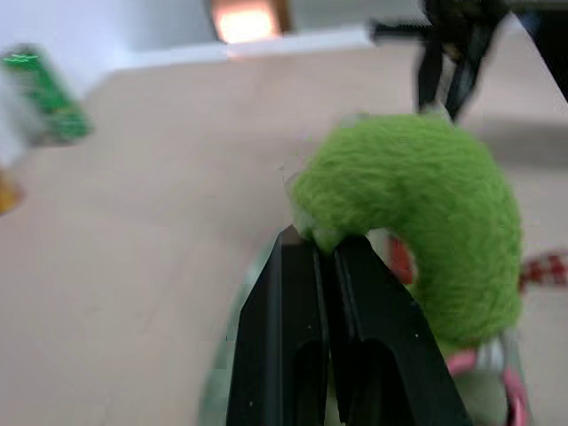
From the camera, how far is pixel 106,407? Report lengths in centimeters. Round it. Its depth is about 26 cm.
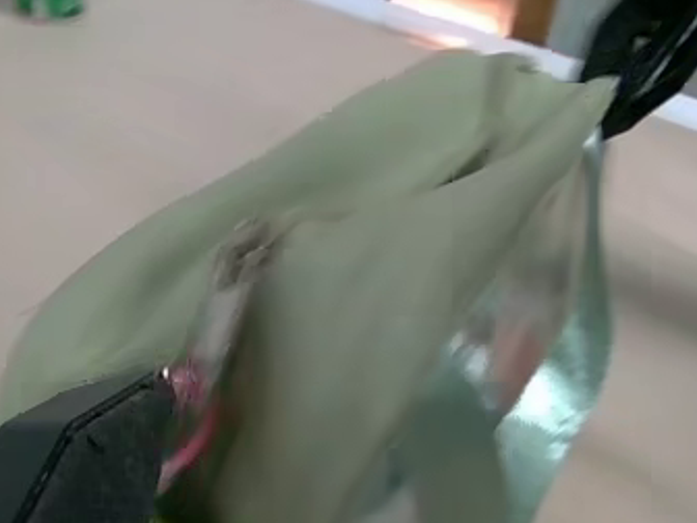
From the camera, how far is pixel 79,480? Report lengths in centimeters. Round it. Its depth is about 7 cm.
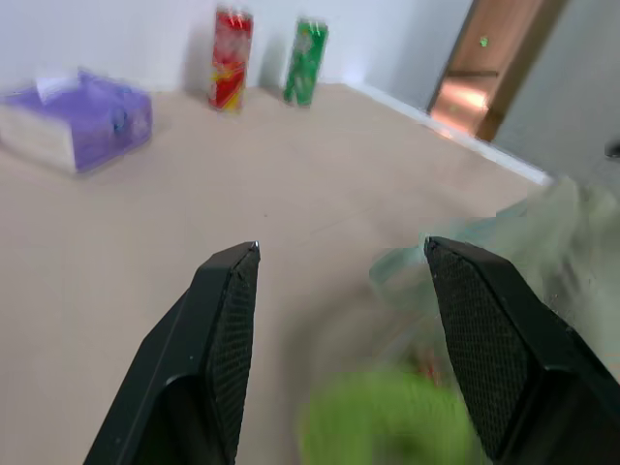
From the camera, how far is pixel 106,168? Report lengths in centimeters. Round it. Its depth is about 41 cm.
